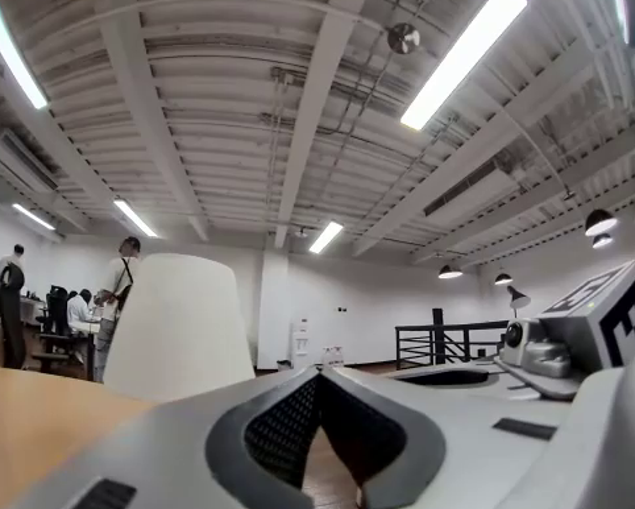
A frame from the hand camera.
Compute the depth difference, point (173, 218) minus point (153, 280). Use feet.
Point (173, 218) is farther by 10.6 feet.
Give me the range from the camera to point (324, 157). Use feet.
Approximately 7.4 feet.
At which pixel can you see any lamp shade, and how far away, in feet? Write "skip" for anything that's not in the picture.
(174, 326), 0.5 feet
